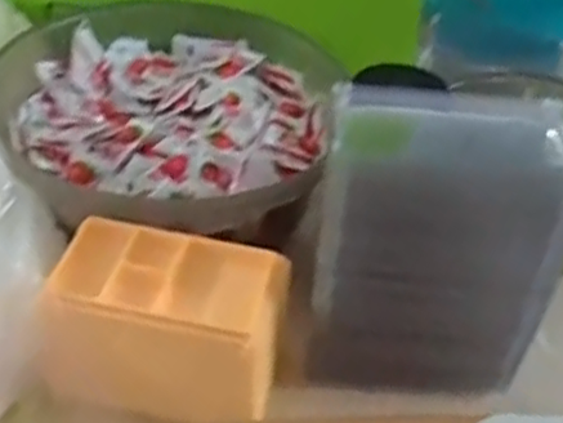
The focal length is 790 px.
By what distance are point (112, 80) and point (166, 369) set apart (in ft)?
1.06

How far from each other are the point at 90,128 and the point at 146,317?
260 mm

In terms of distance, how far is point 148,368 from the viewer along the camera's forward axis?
0.47 m

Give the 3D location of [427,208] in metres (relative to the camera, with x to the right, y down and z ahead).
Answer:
(0.079, -0.002, 0.428)

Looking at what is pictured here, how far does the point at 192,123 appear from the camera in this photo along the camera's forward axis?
68.8cm

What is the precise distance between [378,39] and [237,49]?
6.14 inches

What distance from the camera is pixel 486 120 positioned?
45.1cm

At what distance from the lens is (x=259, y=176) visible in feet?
1.94

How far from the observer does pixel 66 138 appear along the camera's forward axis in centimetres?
65.1

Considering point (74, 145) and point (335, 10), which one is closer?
point (74, 145)

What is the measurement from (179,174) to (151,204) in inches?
2.27

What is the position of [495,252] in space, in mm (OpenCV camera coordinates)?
(123, 23, 453)

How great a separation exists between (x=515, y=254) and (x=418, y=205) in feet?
0.26

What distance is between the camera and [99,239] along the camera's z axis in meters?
0.50

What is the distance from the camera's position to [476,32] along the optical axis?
0.90 m

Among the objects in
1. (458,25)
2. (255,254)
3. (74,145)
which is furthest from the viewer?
(458,25)

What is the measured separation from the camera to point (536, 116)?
488 millimetres

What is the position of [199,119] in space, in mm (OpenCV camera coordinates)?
(-72, -81, 695)

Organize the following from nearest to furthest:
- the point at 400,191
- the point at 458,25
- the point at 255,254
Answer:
1. the point at 400,191
2. the point at 255,254
3. the point at 458,25

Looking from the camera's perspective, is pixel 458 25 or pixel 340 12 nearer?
pixel 340 12

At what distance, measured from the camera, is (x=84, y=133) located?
66.4cm

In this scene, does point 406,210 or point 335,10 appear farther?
point 335,10

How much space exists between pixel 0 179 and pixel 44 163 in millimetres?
131
